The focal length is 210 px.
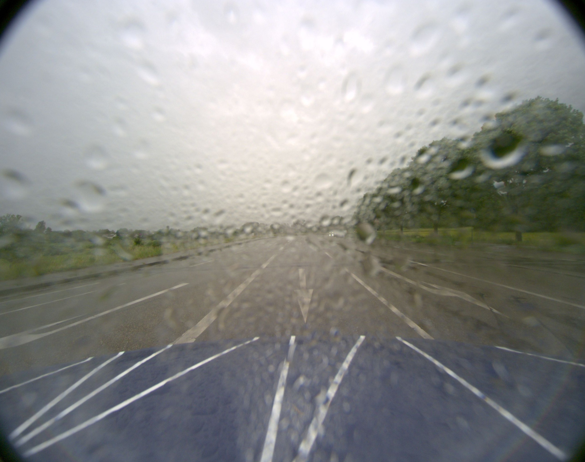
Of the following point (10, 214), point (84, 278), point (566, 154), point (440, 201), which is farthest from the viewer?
point (10, 214)

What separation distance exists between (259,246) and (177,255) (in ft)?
29.1

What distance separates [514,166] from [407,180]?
39.0ft

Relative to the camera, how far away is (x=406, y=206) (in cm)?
3233

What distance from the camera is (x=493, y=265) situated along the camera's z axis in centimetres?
849

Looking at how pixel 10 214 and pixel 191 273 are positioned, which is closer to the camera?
pixel 191 273

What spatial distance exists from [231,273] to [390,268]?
21.4ft

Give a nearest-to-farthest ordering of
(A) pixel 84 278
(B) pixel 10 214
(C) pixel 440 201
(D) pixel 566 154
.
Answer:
(A) pixel 84 278
(D) pixel 566 154
(C) pixel 440 201
(B) pixel 10 214

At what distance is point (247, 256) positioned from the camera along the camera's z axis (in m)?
14.2

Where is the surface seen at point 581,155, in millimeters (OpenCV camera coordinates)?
(17756, -4793, 12669)

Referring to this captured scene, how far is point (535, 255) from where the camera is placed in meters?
11.5

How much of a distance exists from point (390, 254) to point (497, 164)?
10.9 m

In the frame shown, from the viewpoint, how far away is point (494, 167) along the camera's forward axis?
50.3ft

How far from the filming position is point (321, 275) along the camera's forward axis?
7.50 metres

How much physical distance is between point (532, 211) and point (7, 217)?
90036 mm

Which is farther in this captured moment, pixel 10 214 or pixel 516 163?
pixel 10 214

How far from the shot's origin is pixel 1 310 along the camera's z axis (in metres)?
5.36

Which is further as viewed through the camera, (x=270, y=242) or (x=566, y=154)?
(x=270, y=242)

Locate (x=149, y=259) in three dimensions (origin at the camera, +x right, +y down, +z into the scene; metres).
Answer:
(-9.59, 1.77, 13.63)

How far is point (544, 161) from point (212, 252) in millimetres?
25210

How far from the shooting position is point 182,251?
18.1 m

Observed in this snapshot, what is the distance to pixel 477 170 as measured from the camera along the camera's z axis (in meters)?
15.9

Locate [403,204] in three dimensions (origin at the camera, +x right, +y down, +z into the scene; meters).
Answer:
(15.78, -4.06, 29.44)
